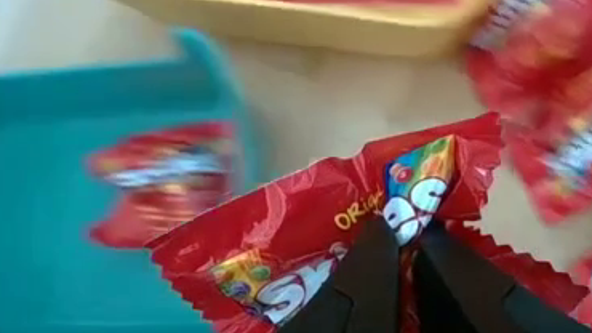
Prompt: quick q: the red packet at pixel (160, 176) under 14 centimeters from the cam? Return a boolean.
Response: false

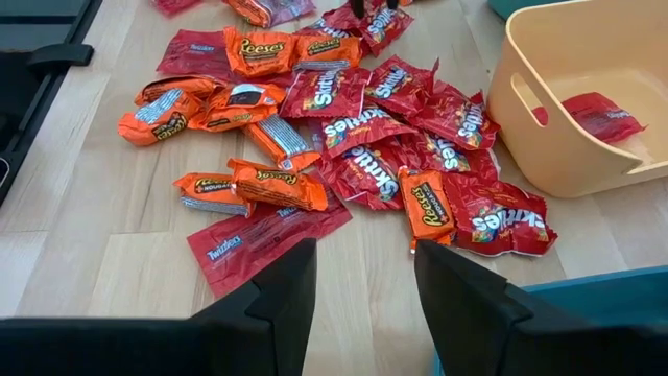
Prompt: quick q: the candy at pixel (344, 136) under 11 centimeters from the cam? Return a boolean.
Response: false

